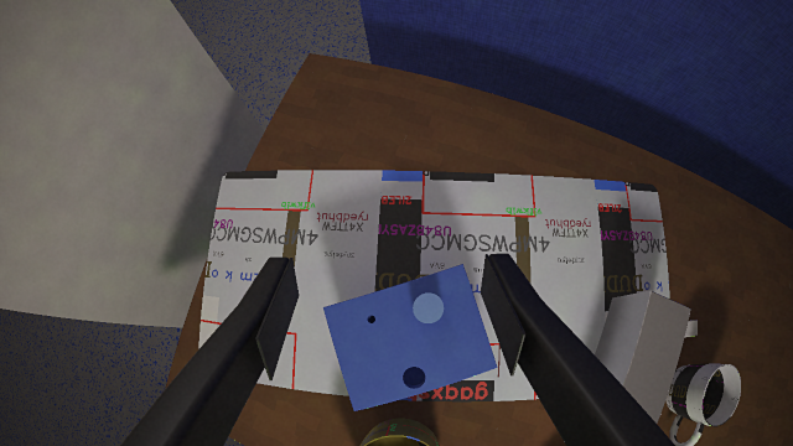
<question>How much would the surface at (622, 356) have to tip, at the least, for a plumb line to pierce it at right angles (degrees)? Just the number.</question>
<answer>90</answer>
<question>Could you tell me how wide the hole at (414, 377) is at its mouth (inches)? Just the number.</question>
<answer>0.7</answer>
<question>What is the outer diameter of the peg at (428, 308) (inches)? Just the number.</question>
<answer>1.0</answer>
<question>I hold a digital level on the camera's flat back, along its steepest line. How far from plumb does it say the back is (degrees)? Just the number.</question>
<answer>74</answer>
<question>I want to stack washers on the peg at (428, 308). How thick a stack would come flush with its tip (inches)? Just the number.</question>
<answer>0.6</answer>
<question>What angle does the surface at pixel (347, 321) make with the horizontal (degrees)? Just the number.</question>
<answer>0</answer>
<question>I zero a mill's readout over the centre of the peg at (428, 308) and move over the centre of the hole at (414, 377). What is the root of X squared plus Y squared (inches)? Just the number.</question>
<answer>2.3</answer>
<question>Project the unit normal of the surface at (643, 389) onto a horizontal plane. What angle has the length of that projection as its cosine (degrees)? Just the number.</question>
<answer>90</answer>
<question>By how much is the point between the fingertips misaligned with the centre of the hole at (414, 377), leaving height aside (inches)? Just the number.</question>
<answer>2.4</answer>
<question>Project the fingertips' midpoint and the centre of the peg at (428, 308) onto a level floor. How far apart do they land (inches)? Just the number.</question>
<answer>0.7</answer>
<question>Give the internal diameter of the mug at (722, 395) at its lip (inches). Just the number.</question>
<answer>2.6</answer>
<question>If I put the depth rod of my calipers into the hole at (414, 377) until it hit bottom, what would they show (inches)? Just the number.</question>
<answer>0.6</answer>
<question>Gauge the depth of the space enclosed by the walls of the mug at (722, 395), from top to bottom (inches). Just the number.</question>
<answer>2.8</answer>
